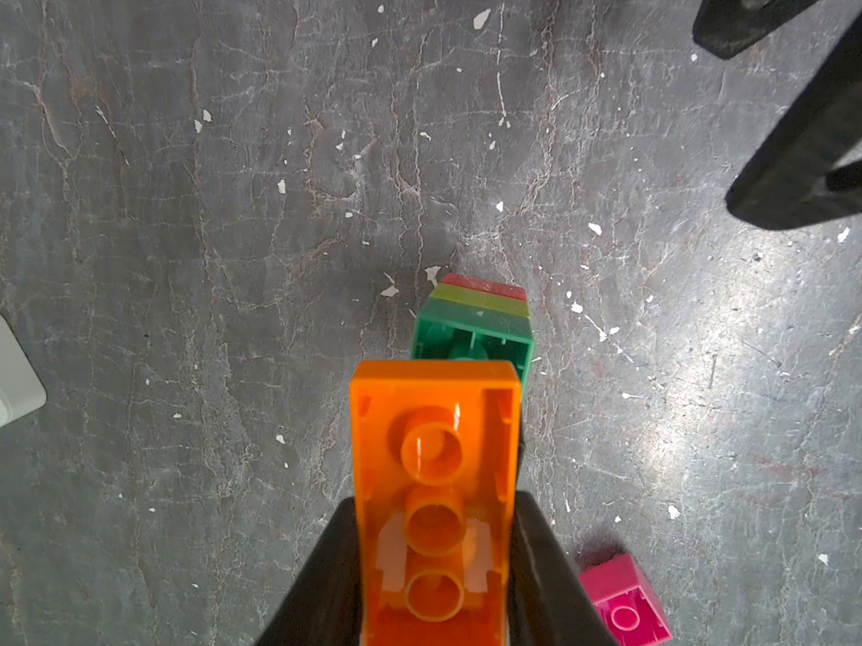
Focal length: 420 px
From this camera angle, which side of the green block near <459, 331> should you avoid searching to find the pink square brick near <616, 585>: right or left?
left
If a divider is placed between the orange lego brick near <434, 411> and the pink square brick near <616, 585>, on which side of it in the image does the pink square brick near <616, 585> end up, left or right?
right
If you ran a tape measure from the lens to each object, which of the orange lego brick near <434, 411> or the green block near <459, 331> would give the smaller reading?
the orange lego brick
